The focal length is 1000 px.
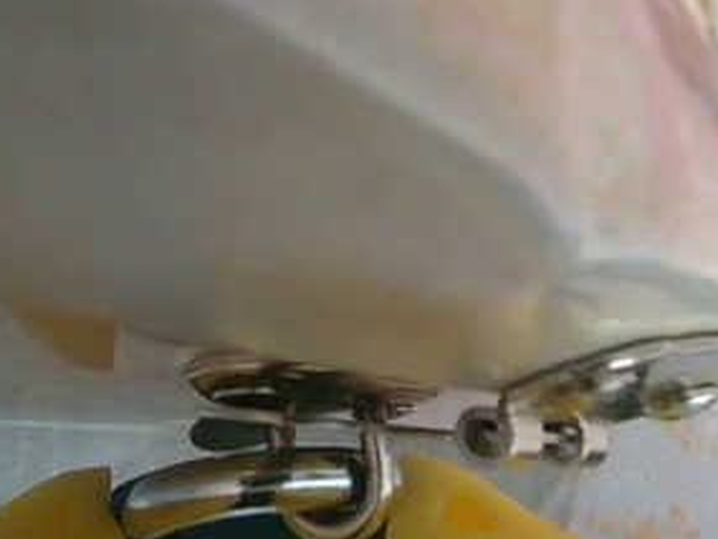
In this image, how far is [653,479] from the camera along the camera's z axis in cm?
64.9

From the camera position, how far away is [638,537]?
65.1cm

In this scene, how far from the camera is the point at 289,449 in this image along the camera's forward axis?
8.4 centimetres

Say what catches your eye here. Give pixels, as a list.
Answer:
- metal hasp (307, 380)

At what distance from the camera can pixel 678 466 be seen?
64.1 cm
